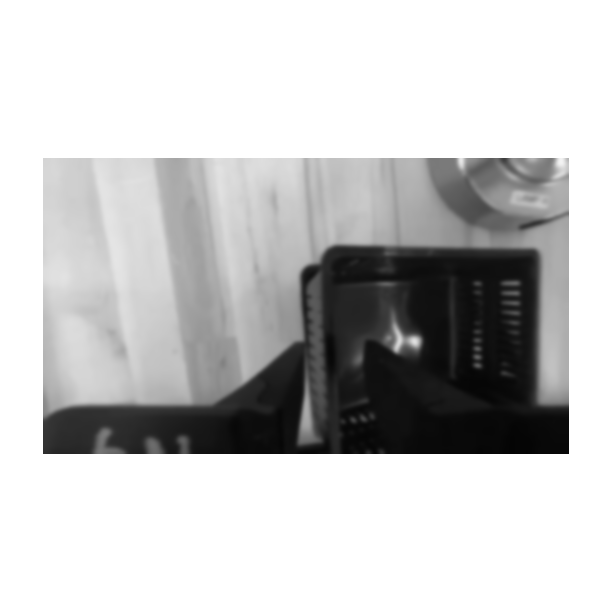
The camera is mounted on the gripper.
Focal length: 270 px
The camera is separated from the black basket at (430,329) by 0.227 m.
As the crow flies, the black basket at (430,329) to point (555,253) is 0.128 m.
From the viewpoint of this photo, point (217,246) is 0.206 m away.
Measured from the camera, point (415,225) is 0.216 m away.
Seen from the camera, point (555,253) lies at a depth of 0.227 m.
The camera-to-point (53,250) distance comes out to 0.197 m.
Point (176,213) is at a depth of 0.202 m.
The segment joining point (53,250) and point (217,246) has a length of 0.120 m.
